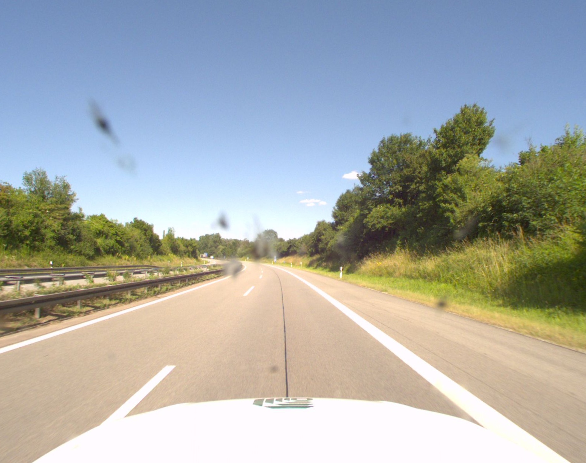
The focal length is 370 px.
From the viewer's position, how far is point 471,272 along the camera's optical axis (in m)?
18.3

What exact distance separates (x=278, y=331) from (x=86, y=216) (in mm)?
53823

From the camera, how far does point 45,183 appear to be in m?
41.1

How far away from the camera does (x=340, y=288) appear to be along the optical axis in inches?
780

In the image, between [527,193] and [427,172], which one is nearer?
[527,193]

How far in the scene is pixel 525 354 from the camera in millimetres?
5636

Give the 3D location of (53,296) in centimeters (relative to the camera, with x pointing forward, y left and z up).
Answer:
(935, 636, -170)

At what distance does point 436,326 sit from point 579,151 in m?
16.8

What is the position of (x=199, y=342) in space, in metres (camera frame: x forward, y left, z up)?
(6.83, 1.82, -2.12)

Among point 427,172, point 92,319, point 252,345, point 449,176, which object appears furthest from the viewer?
point 427,172

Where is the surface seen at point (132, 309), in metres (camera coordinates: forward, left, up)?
(12.18, 5.54, -2.66)

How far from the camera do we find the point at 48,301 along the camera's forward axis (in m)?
9.14

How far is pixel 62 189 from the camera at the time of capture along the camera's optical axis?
44.0 metres

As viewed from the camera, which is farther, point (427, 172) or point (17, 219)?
point (17, 219)

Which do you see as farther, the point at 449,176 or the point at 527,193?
the point at 449,176

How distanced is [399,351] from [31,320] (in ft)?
29.0

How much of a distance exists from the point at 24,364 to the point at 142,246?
68.9m

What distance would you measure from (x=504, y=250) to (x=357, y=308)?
9.75m

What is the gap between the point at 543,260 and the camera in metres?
14.4

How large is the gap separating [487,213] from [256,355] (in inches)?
757

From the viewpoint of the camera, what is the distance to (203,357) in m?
5.77

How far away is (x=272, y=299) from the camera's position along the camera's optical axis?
14.7 metres

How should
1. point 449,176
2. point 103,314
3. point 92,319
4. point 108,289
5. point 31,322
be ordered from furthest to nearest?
point 449,176 > point 108,289 > point 103,314 > point 92,319 > point 31,322
